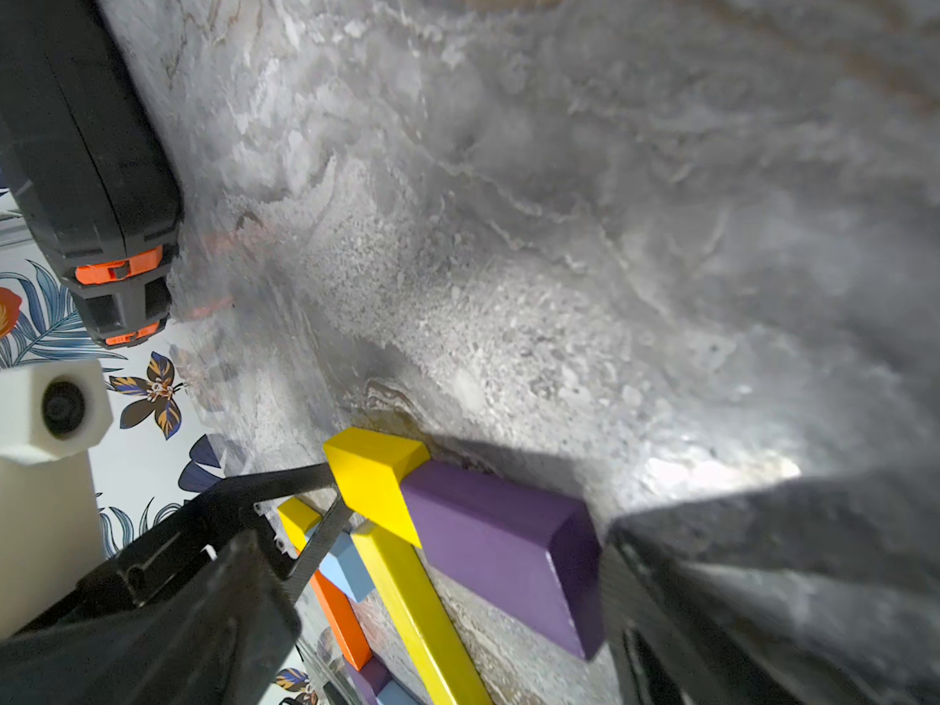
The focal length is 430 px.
Find the distance between the purple block at column 507, row 536 and the long yellow block at column 298, row 518.
25.0 cm
Along whichever side is longest, how long is the purple block at column 507, row 536?
6.1 cm
